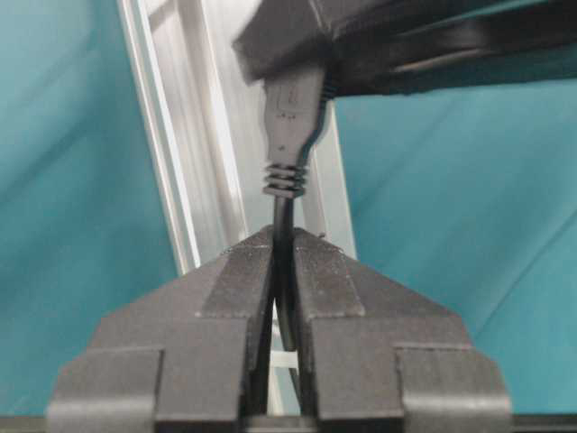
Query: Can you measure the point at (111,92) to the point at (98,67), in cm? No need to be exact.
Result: 1
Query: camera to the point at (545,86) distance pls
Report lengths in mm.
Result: 282
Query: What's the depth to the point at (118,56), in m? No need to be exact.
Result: 0.20
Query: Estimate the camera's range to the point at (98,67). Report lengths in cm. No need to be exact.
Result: 19
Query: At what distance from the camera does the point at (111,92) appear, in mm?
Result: 197
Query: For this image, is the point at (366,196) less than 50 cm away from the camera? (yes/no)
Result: yes
